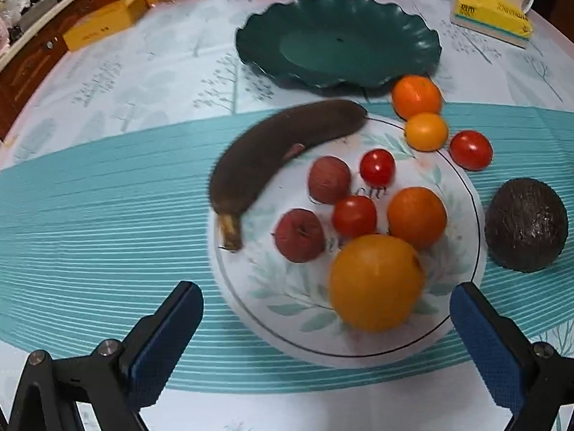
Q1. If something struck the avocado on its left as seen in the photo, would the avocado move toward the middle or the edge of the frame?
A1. the edge

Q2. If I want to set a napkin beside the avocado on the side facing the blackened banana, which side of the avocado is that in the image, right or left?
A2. left

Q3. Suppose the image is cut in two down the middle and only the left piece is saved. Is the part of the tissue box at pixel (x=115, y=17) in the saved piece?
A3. yes

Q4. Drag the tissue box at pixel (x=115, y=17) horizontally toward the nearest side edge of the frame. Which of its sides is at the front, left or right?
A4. left

